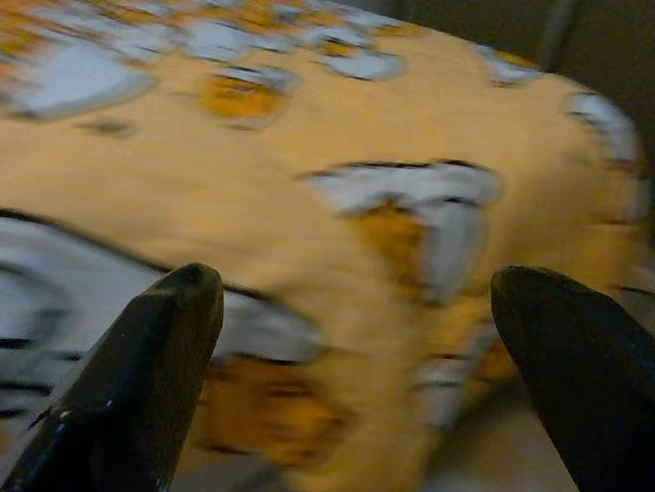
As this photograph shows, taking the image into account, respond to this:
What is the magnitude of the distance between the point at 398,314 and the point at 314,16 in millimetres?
701

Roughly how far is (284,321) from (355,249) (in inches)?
3.19

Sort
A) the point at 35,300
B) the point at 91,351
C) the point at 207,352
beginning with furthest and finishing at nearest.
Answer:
1. the point at 35,300
2. the point at 207,352
3. the point at 91,351

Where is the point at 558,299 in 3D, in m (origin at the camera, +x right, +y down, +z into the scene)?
(0.044, 0.011, 0.078)

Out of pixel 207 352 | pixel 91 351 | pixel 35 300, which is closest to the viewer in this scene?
pixel 91 351

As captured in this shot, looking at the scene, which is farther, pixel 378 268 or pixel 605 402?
pixel 378 268

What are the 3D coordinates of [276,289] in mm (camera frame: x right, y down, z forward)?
(-36, 34, 294)

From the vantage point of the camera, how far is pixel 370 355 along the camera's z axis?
1.068ft

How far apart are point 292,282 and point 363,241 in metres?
0.072

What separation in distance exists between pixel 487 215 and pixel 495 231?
20mm

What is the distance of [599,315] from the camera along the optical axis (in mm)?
71

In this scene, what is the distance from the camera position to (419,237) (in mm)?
363

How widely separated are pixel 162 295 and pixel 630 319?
0.279 ft

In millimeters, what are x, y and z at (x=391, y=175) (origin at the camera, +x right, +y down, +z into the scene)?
(60, -61, 382)

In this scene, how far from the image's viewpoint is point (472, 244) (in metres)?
0.398

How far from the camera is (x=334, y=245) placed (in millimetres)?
321

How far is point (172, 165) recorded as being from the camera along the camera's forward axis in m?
0.300

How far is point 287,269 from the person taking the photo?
0.979 feet

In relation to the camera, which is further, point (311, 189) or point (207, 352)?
point (311, 189)

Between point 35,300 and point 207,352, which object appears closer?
point 207,352

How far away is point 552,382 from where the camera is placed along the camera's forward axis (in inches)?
3.09

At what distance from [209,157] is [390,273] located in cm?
17.1

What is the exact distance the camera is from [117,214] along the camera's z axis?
27.2 cm
